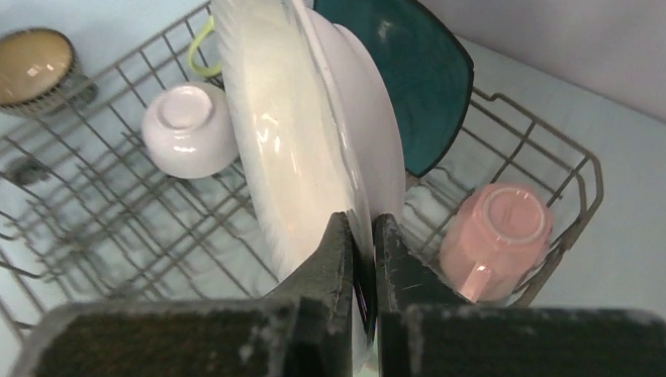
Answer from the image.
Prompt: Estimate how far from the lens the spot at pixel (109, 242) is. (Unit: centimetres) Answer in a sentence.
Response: The z-distance from the camera to the spot at pixel (109, 242) is 46.5 cm.

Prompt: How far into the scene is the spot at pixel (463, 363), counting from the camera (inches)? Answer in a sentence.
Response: The depth of the spot at pixel (463, 363) is 1.2 in.

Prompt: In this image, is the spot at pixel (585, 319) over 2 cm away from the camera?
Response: yes

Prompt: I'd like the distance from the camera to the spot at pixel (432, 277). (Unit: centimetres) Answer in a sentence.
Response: From the viewpoint of this photo, the spot at pixel (432, 277) is 8.9 cm away.

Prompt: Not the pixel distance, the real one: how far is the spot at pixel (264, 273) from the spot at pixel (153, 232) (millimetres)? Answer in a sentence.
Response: The direct distance between the spot at pixel (264, 273) and the spot at pixel (153, 232) works out to 127 mm.

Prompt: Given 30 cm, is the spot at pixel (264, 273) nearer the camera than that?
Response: no

